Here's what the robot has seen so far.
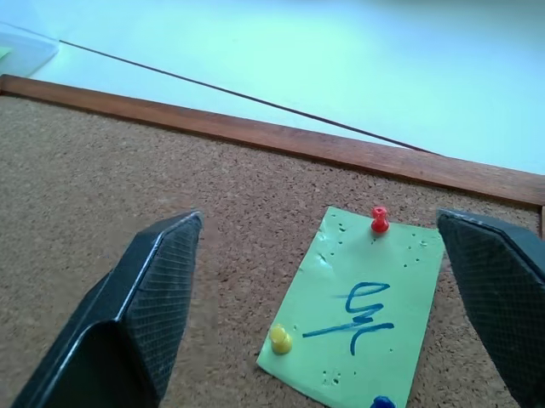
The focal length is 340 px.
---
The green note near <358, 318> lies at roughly 13.1 cm from the camera.
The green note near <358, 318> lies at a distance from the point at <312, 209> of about 5.5 cm.
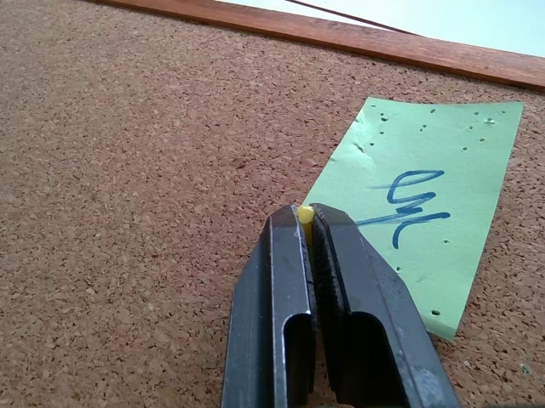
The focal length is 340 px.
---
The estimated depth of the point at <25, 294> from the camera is 10.7 cm.
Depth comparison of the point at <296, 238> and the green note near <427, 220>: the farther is the green note near <427, 220>.
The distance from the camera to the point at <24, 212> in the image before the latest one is 18.6 cm.
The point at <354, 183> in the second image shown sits 11.4 cm from the camera.
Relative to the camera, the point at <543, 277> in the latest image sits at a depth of 9.2 cm.
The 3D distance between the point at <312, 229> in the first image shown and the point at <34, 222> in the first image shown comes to 15.0 cm.
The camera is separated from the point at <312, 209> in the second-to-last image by 16.4 cm.
